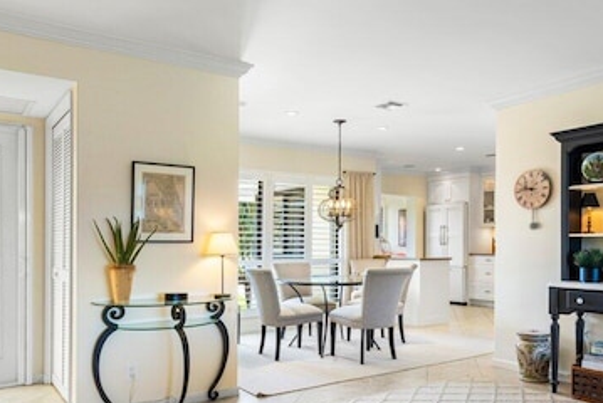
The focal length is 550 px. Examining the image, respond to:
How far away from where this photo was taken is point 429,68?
433 cm

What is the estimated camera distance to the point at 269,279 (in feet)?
17.6

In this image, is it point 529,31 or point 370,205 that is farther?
point 370,205

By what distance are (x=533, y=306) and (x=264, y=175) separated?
402 cm

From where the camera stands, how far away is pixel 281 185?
7.61 meters

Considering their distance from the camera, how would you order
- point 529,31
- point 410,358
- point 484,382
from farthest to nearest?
point 410,358, point 484,382, point 529,31

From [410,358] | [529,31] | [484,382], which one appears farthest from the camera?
[410,358]

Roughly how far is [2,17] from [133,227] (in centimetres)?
141

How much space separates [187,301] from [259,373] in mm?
1347

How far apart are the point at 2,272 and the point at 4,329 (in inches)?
18.3

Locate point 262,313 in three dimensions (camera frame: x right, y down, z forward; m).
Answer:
(-0.39, 1.16, 5.56)

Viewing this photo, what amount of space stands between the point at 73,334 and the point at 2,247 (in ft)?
4.45

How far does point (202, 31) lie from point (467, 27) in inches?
66.6

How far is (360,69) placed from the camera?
444 cm

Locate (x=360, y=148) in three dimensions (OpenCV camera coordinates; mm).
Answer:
(871, -746, 8002)

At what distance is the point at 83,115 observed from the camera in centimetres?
372

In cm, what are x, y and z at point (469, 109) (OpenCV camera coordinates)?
(171, -91, 554)

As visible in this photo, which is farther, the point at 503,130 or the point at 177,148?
the point at 503,130

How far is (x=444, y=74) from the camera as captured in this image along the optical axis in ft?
14.7

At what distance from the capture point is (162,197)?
12.9 ft

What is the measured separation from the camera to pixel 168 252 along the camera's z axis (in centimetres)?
395

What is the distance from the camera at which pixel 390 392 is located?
412cm
